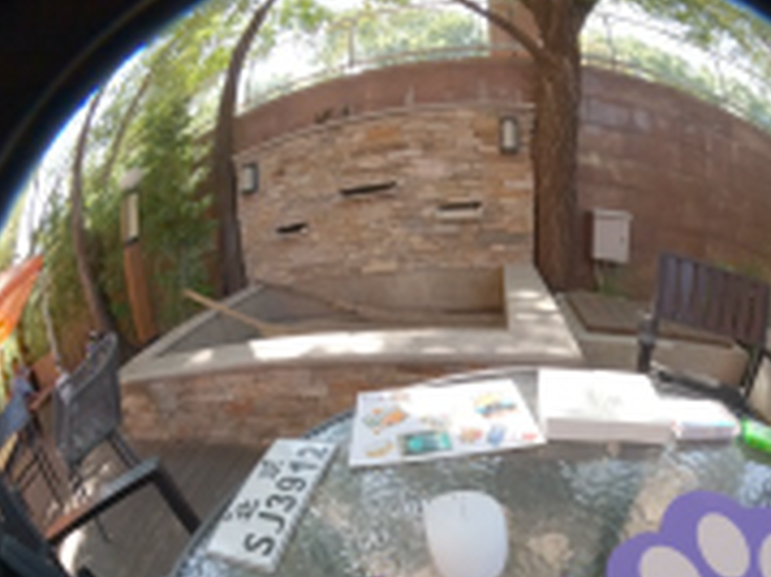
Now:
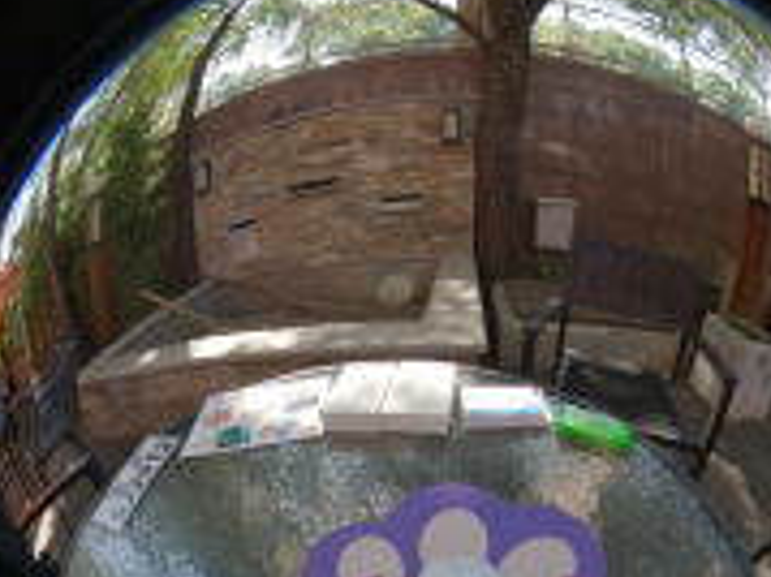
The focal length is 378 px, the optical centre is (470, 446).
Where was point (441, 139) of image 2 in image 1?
[499, 148]
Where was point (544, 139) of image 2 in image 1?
[598, 151]
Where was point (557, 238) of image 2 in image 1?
[614, 251]
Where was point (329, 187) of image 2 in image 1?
[385, 192]
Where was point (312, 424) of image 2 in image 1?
[528, 431]
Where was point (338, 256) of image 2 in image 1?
[394, 263]
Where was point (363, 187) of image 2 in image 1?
[421, 194]
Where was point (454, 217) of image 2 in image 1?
[514, 226]
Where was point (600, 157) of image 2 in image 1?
[651, 170]
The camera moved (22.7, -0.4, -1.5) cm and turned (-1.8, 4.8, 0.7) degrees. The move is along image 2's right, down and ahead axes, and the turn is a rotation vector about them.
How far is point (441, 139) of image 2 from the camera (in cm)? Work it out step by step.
Same point in image 1: (499, 148)
Lens distortion: too large to triangulate
Estimated depth ≈ 210.7 cm
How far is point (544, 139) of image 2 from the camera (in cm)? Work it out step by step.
Same point in image 1: (598, 151)
Lens distortion: too large to triangulate
Estimated depth ≈ 227.0 cm
